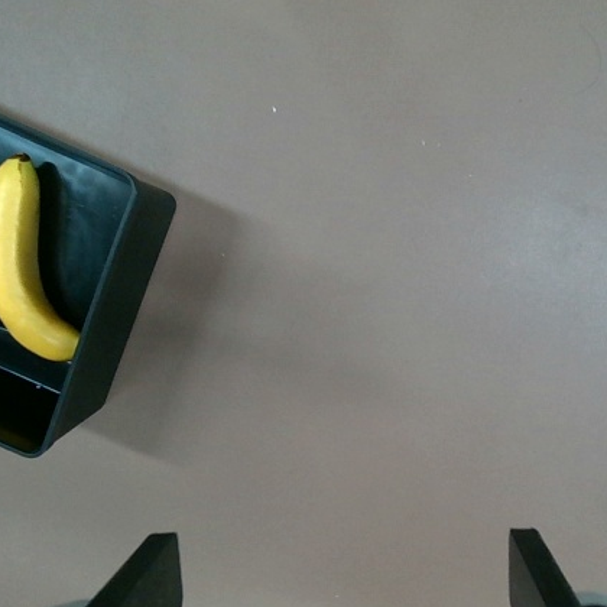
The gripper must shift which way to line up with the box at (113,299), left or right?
left
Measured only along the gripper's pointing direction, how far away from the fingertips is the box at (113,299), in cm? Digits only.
29.7
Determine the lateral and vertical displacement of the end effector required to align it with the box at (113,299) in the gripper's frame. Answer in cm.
left by 20.4, then up by 5.6
